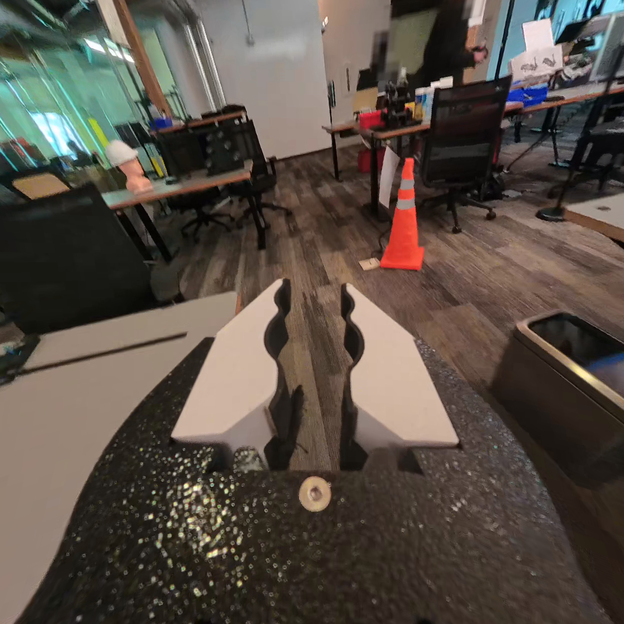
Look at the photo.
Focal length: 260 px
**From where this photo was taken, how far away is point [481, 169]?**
2.026 m

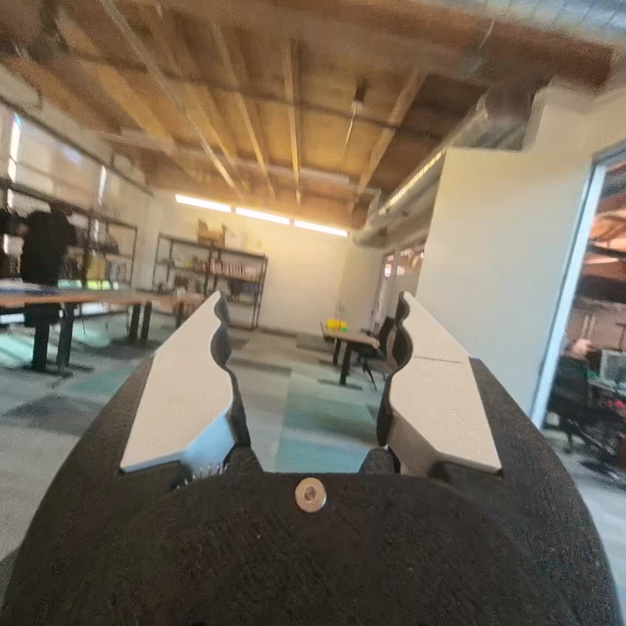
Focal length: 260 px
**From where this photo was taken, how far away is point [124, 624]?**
0.037 m

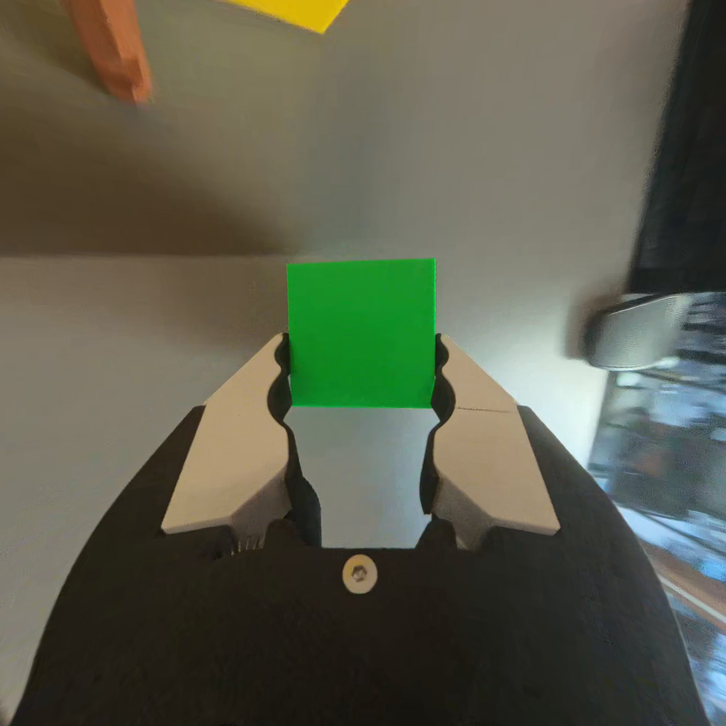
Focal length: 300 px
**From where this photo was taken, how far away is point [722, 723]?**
2.337 m

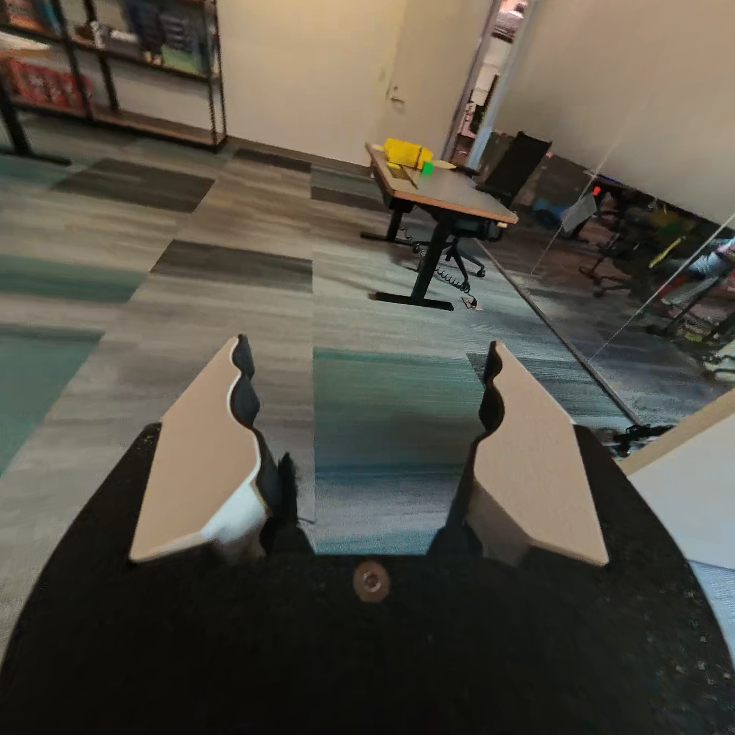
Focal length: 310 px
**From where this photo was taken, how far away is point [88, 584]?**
0.052 m

